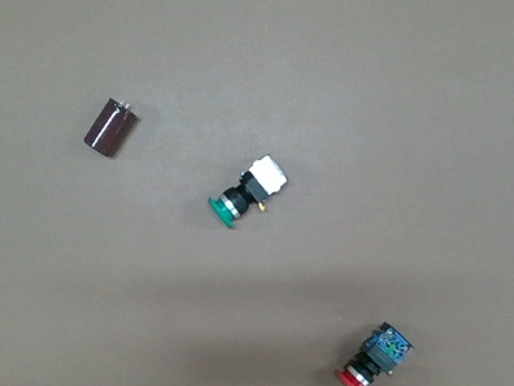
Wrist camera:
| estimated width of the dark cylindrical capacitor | 3 cm. |
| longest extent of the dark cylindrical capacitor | 5 cm. |
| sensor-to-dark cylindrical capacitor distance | 50 cm. |
